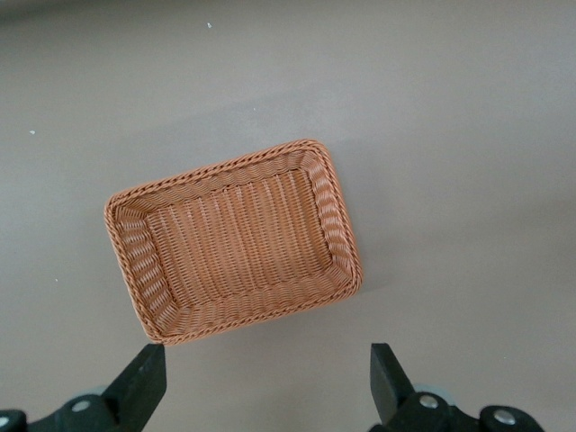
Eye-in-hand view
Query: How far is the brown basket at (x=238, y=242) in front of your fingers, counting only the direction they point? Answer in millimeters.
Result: 402 mm
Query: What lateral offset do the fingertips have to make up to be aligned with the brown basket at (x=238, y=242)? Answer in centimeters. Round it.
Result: 7 cm left
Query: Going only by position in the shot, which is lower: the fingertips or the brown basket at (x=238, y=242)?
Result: the fingertips
